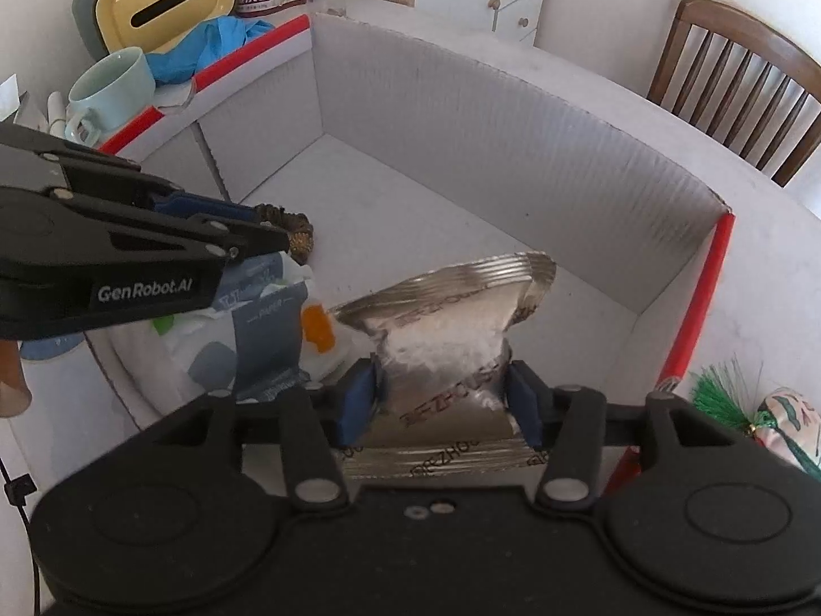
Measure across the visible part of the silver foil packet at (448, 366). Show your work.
True size: about 7.0 cm
Edge pixels: (443, 268), (455, 470)
Apparent size = sqrt((455 - 443)^2 + (470 - 268)^2) = 202 px
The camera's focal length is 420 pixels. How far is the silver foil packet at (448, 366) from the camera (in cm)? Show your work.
Depth = focal length * true size / apparent size = 420 * 7.0 / 202 = 14.6 cm
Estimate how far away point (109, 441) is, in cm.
18.5
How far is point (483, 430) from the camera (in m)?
0.132
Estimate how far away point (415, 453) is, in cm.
13.2
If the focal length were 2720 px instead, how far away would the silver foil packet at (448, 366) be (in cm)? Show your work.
Depth = focal length * true size / apparent size = 2720 * 7.0 / 202 = 94.3 cm
